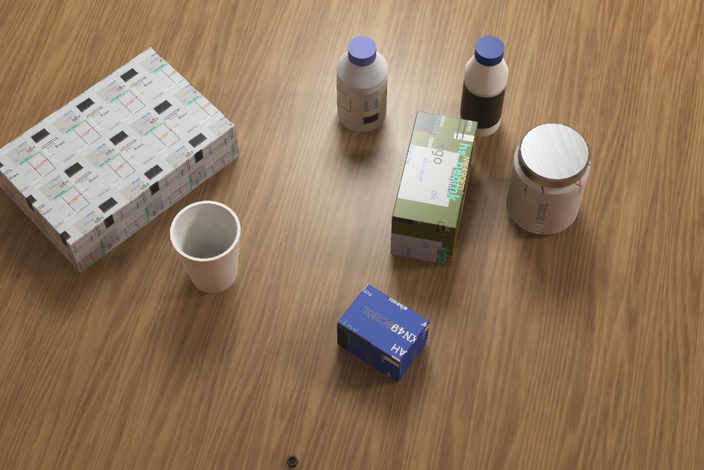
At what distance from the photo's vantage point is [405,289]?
1.296m

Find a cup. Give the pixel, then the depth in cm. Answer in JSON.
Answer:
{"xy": [207, 241], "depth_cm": 129.8}

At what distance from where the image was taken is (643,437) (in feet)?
3.979

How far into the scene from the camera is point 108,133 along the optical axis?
1328 millimetres

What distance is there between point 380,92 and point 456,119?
3.63 inches

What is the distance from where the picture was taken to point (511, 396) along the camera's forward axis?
1.235 metres

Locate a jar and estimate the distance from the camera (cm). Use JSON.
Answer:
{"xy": [548, 178], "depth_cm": 124.1}

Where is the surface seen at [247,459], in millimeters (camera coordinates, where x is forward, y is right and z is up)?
(1203, -100, -214)

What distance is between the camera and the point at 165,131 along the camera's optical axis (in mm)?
1328

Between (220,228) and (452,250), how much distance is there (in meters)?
0.238

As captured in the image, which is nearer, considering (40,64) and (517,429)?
(517,429)

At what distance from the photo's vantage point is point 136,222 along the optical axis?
1.319m

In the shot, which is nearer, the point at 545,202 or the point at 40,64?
the point at 545,202

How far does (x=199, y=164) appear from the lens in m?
1.333

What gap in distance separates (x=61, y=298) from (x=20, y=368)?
8.4 cm

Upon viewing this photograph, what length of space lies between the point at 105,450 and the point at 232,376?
0.141m

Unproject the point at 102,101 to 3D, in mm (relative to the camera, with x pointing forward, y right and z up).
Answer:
(1349, -268, 143)

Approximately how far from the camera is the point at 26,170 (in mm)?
1304

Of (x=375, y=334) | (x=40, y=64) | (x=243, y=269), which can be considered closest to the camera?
(x=375, y=334)
